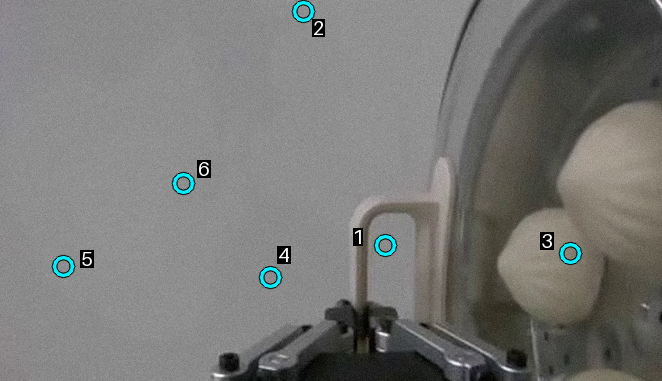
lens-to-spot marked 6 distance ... 21 inches
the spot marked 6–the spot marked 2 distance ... 10 inches
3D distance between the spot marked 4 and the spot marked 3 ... 14 inches
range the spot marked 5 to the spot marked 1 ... 16 inches
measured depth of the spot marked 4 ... 21 inches
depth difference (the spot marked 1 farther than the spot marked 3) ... 11 inches
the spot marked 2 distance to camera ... 19 inches
